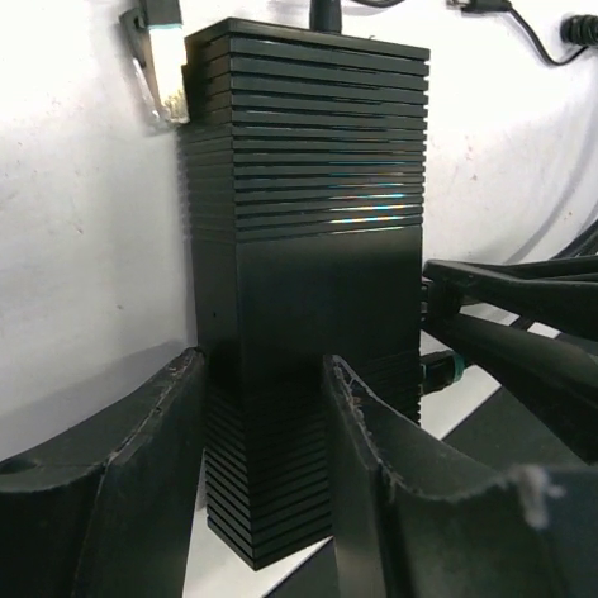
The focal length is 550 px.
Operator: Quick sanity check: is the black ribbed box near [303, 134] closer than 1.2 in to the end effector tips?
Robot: no
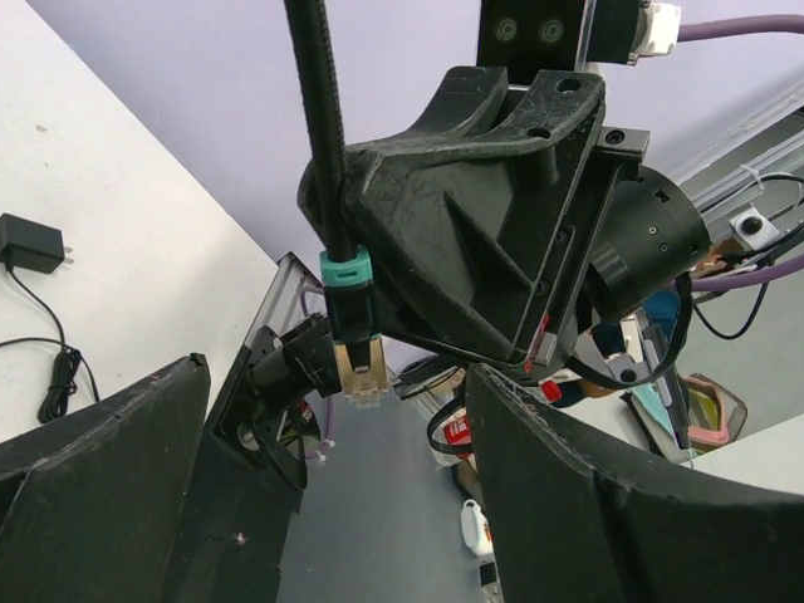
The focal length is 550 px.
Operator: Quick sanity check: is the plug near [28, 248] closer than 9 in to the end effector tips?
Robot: no
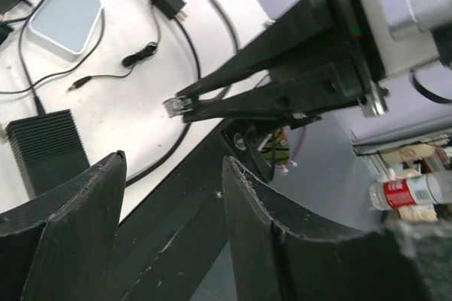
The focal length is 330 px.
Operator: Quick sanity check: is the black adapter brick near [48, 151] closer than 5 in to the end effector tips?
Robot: no
